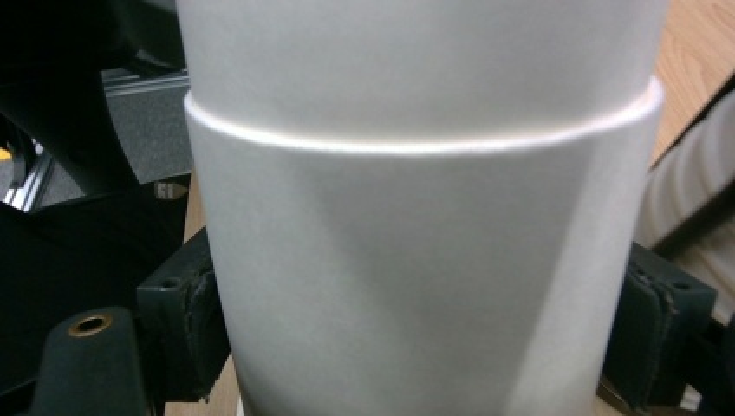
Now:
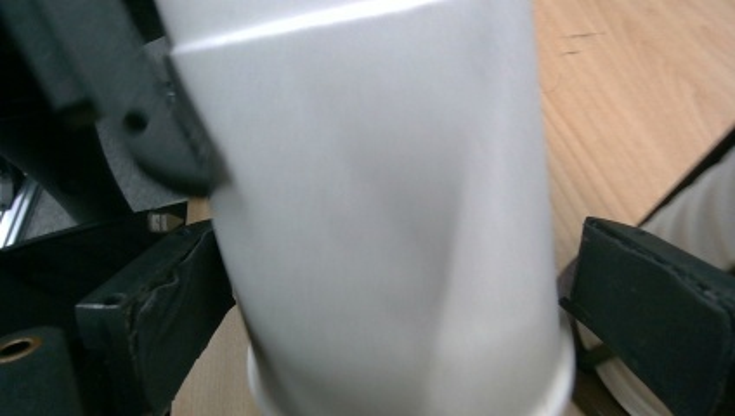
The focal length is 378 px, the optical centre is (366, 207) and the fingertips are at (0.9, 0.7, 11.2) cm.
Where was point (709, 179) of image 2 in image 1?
[698, 131]
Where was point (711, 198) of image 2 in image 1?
[697, 147]
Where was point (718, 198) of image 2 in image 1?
[704, 146]
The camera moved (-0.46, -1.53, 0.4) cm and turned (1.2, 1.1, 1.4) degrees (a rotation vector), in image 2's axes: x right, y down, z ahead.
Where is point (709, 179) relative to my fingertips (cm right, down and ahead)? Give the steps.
Match in image 1: (698, 131)
Lens distortion: small
With the camera's turn undone = (698, 131) rotated by (-1.2, -1.1, -1.4) degrees = (682, 133)
Parallax in y = 133 - 179 = -46 px
Pixels from centre = 133 - 207 = -74 px
Depth = (focal length * move down - pixels from centre * move ahead) / parallax = (378 * (-1.53) - (-74) * 0.4) / (-46) = (-578.34 - (-29.6)) / (-46) = -548.74 / (-46) = 11.9 cm
Right of the camera = (x - centre x) * depth / focal length = (709 - 366) * 11.9 / 378 = 10.8 cm
Down from the camera = (y - centre y) * depth / focal length = (179 - 207) * 11.9 / 378 = -0.9 cm
From the fingertips = (right, down, depth) - fingertips = (10.8, -0.9, 11.9) - (0.9, 0.7, 11.2) = (9.9, -1.6, 0.7) cm
Between the fingers? no
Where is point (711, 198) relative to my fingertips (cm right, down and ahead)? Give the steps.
Match in image 1: (697, 147)
Lens distortion: small
With the camera's turn undone = (697, 147) rotated by (-1.2, -1.1, -1.4) degrees = (682, 148)
Parallax in y = 148 - 198 = -50 px
Pixels from centre = 148 - 207 = -59 px
Depth = (focal length * move down - pixels from centre * move ahead) / parallax = (378 * (-1.53) - (-59) * 0.4) / (-50) = (-578.34 - (-23.6)) / (-50) = -554.74 / (-50) = 11.1 cm
Right of the camera = (x - centre x) * depth / focal length = (711 - 366) * 11.1 / 378 = 10.1 cm
Down from the camera = (y - centre y) * depth / focal length = (198 - 207) * 11.1 / 378 = -0.3 cm
From the fingertips = (right, down, depth) - fingertips = (10.1, -0.3, 11.1) - (0.9, 0.7, 11.2) = (9.2, -1.0, -0.1) cm
Between the fingers? no
